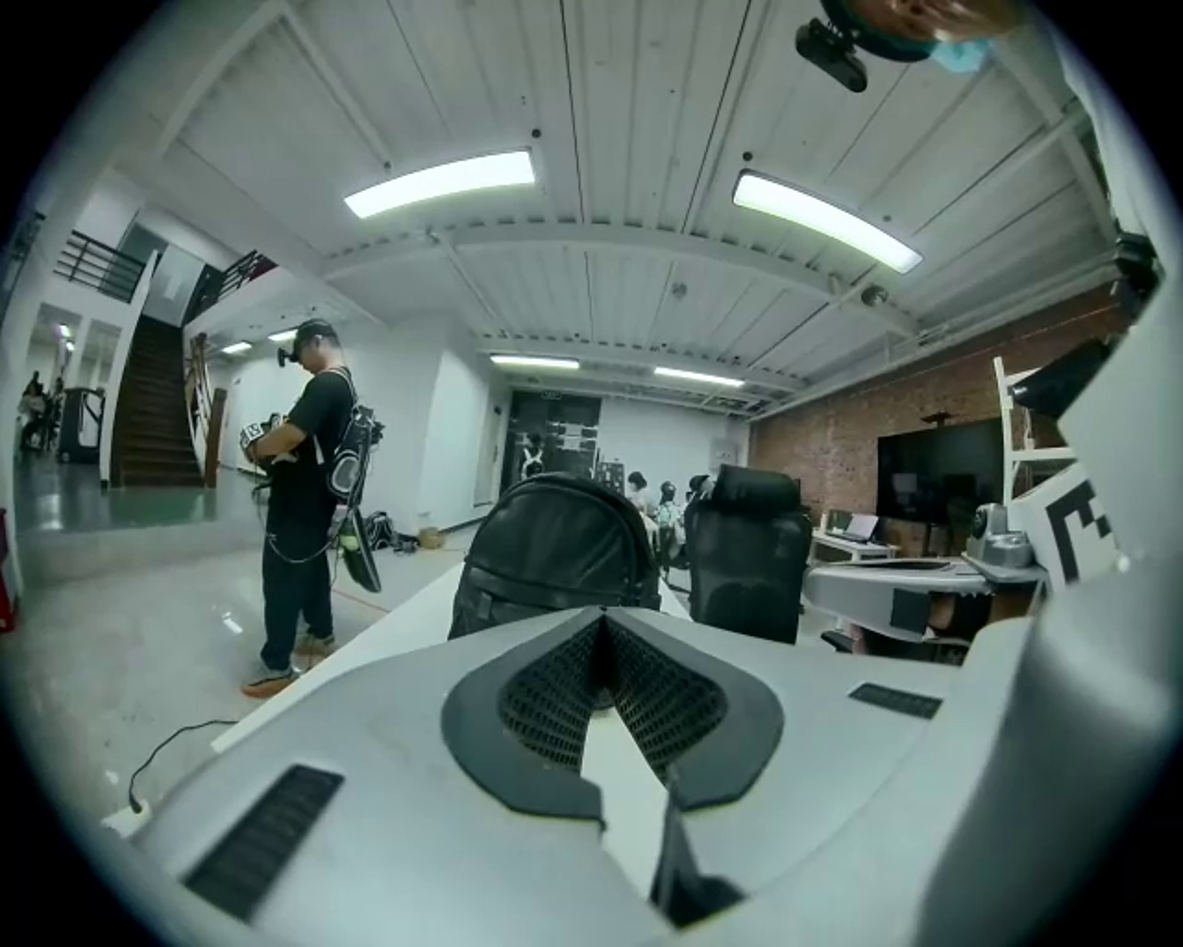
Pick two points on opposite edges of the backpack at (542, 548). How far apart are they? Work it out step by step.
Real size ≈ 25.9 cm
Endpoints: (464, 560), (645, 533)
Size in the image = sqrt((645 - 464)^2 + (560 - 533)^2) = 183 px
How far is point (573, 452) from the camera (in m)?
4.758
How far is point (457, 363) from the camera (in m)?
3.303
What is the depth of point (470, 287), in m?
2.501
